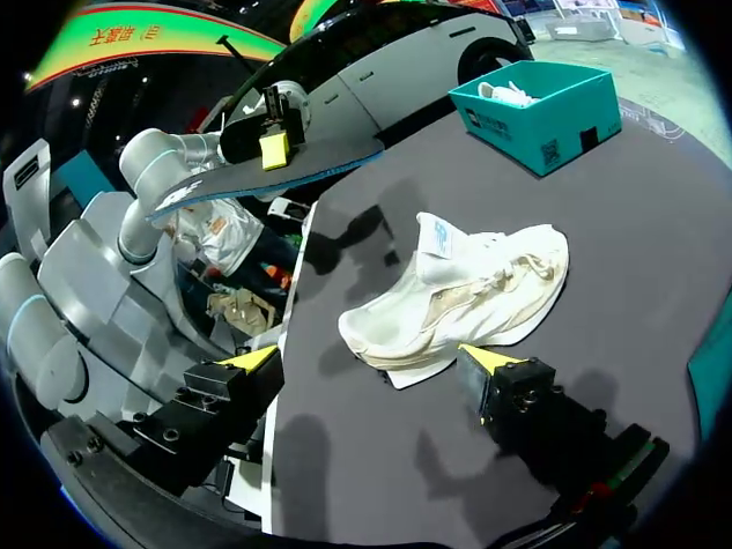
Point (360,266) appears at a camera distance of 0.52 meters.
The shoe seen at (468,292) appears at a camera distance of 0.21 meters.
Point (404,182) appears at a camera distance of 0.63 meters.
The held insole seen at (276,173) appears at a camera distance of 0.18 meters.
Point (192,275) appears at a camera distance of 1.87 meters.
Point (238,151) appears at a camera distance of 0.26 meters.
